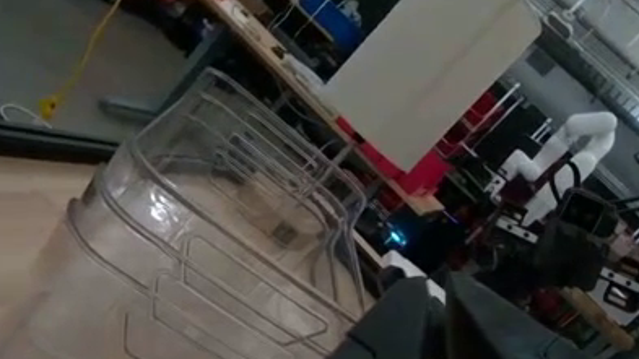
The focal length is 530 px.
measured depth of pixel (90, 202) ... 23.7 centimetres
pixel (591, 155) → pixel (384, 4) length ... 323.1 centimetres
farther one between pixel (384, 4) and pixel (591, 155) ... pixel (384, 4)
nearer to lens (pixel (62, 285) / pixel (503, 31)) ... pixel (62, 285)
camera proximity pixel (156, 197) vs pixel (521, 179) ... pixel (156, 197)
